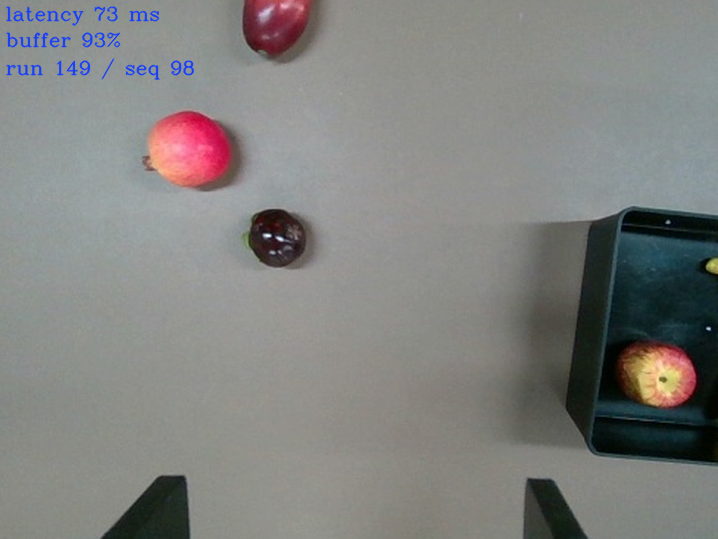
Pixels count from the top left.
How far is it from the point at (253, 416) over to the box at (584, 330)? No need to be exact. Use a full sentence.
The segment joining the point at (253, 416) and the box at (584, 330) has a length of 382 mm.

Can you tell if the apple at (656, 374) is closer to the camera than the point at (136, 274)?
Yes

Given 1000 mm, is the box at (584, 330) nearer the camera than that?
Yes

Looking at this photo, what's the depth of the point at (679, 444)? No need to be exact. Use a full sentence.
The distance from the camera to the point at (679, 444) is 570 mm.

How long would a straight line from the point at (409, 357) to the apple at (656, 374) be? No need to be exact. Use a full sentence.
In the real scene, the point at (409, 357) and the apple at (656, 374) are separated by 260 mm, point to point.

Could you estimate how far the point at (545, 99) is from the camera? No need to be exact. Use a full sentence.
The depth at the point at (545, 99) is 614 mm.

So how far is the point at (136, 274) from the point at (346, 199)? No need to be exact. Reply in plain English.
Straight-line distance, the point at (136, 274) to the point at (346, 199): 251 mm.

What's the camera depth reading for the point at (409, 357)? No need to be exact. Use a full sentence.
From the lens, the point at (409, 357) is about 641 mm away.

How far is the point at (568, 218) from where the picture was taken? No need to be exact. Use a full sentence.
The depth at the point at (568, 218) is 622 mm.

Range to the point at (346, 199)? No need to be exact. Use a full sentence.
The point at (346, 199) lies at roughly 634 mm from the camera.

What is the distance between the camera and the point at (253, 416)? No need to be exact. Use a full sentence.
The estimated depth of the point at (253, 416) from the camera is 657 mm.

